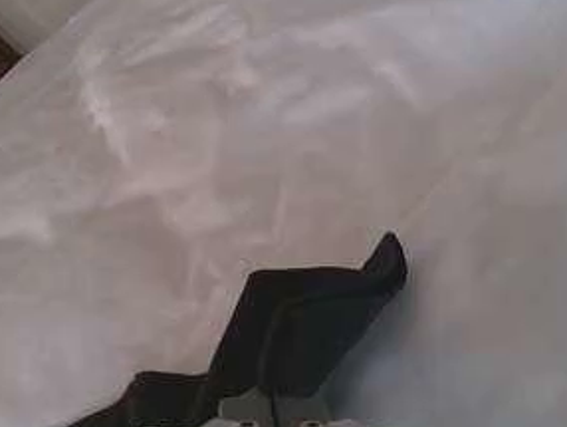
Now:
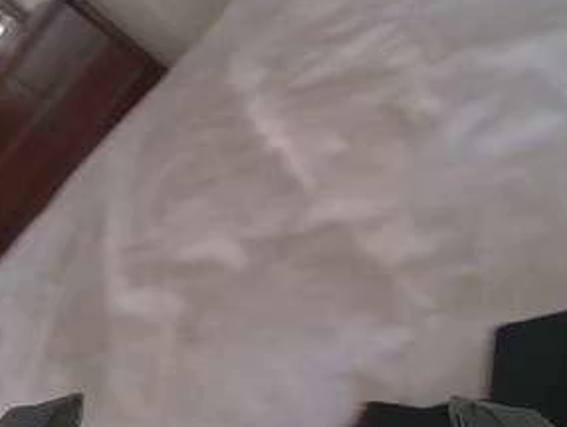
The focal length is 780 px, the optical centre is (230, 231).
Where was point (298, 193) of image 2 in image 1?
[114, 168]
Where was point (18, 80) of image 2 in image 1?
out of view
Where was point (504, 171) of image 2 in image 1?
[307, 142]
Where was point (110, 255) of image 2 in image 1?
out of view
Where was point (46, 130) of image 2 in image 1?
out of view
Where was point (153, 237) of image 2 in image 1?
out of view
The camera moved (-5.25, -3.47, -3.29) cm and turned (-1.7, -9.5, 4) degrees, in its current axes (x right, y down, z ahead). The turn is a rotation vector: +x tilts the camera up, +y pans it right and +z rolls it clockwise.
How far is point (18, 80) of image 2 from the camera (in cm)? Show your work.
Match in image 1: out of view, so can't triangulate
Depth by eye ≈ 288.0 cm
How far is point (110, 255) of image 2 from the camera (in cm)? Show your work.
Match in image 1: out of view, so can't triangulate
Depth by eye ≈ 100.5 cm
